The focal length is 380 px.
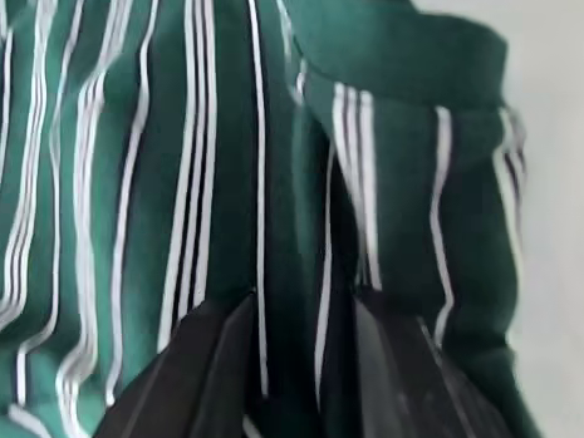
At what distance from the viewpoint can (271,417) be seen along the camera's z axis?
0.083m

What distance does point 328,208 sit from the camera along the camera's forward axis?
0.306 ft

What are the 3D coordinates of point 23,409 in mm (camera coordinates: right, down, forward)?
(-75, 53, 100)

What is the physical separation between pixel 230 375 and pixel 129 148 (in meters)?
0.074

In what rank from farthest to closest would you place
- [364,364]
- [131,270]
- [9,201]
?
[9,201] > [131,270] > [364,364]

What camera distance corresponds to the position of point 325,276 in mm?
90

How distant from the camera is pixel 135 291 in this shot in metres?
0.097

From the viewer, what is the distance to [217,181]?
0.106m

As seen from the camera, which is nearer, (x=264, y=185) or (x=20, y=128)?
(x=264, y=185)

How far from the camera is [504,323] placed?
0.269ft

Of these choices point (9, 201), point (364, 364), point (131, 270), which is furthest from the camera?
point (9, 201)

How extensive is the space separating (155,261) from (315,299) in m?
0.044

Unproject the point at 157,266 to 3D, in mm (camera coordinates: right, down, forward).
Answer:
(-35, 13, 98)

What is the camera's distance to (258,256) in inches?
3.78

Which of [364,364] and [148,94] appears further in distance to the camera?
[148,94]

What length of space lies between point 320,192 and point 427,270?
0.031 metres

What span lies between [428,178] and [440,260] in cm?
1.9

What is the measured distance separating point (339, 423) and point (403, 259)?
0.039 metres

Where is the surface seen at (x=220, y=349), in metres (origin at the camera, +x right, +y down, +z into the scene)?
(-0.013, 0.024, 0.067)

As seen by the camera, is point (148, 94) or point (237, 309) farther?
point (148, 94)

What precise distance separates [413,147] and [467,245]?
0.083 ft

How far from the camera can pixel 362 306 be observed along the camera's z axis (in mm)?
77

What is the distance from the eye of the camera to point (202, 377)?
0.061m
